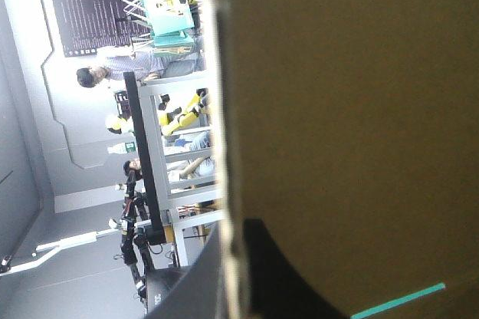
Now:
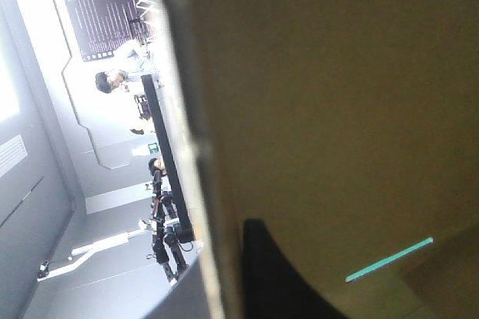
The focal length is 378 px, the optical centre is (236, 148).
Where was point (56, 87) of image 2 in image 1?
[34, 80]
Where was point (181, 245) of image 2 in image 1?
[150, 247]
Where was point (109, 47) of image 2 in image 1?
[93, 44]
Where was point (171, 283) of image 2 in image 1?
[137, 285]
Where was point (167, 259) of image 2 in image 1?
[135, 261]
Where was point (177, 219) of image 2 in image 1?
[148, 221]
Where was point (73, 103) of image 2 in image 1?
[51, 97]
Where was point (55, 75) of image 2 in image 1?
[34, 68]
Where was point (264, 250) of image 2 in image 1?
on the gripper
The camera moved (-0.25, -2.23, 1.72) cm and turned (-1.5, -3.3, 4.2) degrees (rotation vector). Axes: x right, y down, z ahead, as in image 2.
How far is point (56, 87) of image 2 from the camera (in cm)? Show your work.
Match in image 1: (34, 80)
Lens distortion: small
Without the rotation = (34, 80) rotated by (1.5, 3.3, -4.2) degrees = (56, 86)
Parallax in y = 86 - 87 = -1 px, too small to triangulate
Estimated depth: about 516.4 cm
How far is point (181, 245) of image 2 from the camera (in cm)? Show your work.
Match in image 1: (150, 247)
Lens distortion: small
Without the rotation = (150, 247) rotated by (1.5, 3.3, -4.2) degrees = (180, 241)
Parallax in y = 241 - 245 = -4 px, too small to triangulate
Estimated depth: about 212.5 cm
